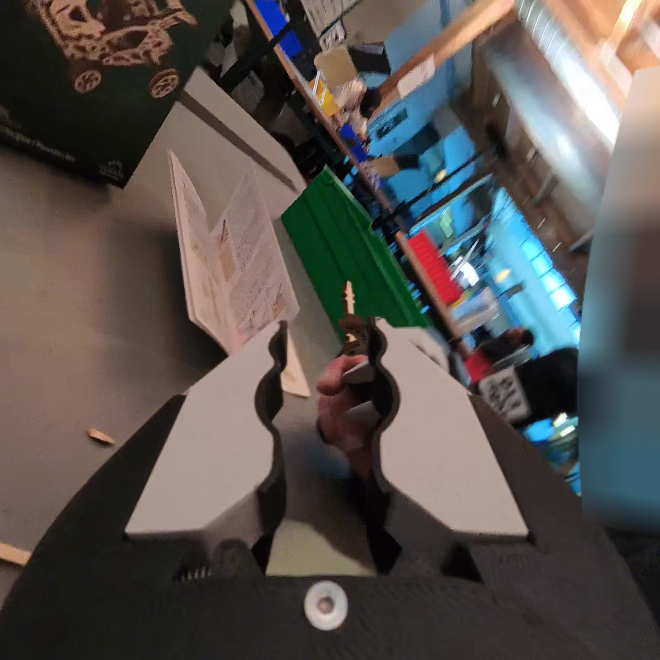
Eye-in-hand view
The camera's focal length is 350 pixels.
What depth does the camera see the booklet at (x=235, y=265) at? about 309 millimeters
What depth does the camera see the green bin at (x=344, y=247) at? about 521 millimeters
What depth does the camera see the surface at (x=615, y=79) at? about 3268 millimeters
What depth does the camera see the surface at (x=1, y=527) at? about 118 millimeters
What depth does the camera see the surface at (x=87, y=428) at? about 160 millimeters
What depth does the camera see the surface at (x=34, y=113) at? about 202 millimeters
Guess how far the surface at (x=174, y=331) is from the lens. about 243 millimeters
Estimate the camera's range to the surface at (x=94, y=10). about 191 millimeters
